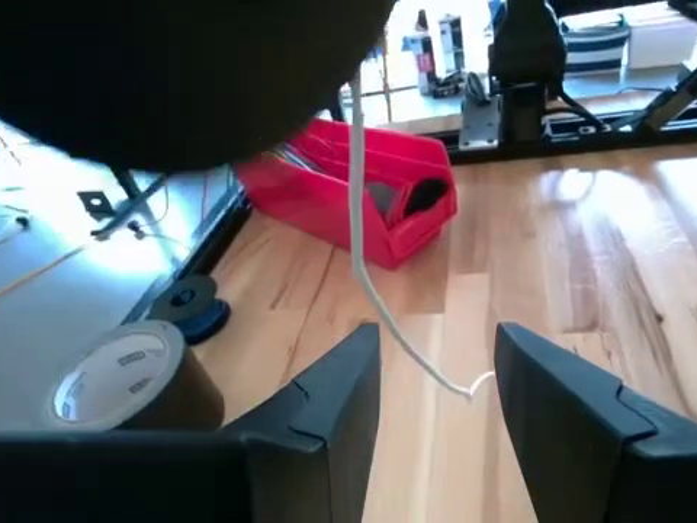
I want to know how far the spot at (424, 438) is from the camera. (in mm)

About 327 mm.

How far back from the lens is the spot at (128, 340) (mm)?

About 391 mm.

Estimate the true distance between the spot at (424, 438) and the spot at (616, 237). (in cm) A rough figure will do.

About 28 cm.

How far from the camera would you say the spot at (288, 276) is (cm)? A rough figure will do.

About 53 cm.

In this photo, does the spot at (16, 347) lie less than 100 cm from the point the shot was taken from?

No.

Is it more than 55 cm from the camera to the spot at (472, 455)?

No.

